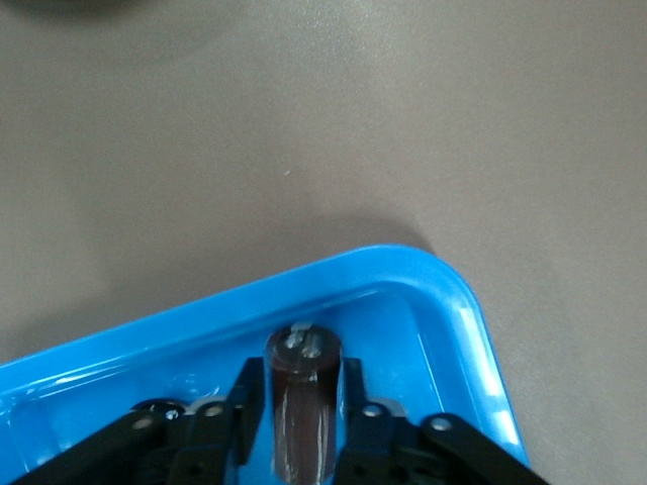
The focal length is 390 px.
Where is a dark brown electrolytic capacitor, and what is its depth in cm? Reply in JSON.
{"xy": [304, 353], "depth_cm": 14.8}
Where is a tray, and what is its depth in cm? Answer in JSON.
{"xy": [402, 312], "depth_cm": 17.4}
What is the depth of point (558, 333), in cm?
17.1
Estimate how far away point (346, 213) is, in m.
0.174
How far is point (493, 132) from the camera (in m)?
0.164
